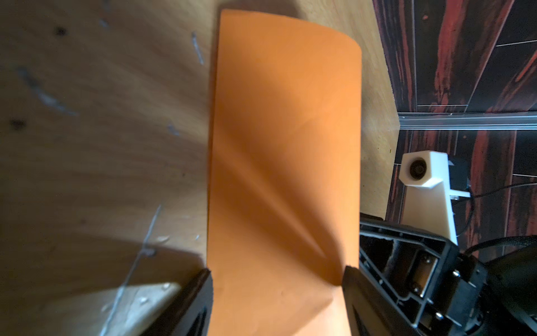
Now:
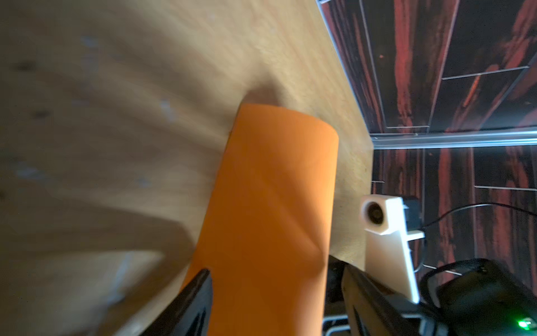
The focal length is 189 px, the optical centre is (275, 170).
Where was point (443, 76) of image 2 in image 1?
[498, 43]
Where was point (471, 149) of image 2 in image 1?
[515, 133]
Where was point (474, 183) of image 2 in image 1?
[513, 170]
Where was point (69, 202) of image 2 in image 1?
[95, 141]
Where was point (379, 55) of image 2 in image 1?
[423, 15]
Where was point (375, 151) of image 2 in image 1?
[401, 132]
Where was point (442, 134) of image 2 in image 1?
[481, 115]
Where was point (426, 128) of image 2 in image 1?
[464, 107]
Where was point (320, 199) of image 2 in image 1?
moved
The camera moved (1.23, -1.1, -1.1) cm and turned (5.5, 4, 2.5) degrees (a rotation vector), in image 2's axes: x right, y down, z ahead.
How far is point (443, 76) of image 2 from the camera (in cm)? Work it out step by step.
Same point in image 1: (498, 43)
Lens distortion: small, but non-square pixels can throw off triangulation
Estimated depth ≈ 36.4 cm
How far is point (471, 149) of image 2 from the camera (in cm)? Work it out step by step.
Same point in image 1: (515, 133)
Lens distortion: small
Corrected for the turn = (515, 133) rotated by (-5.5, -4, -2.5) degrees = (479, 145)
Parallax in x = 479 − 471 = 8 px, too small to triangulate
Estimated depth ≈ 54.7 cm
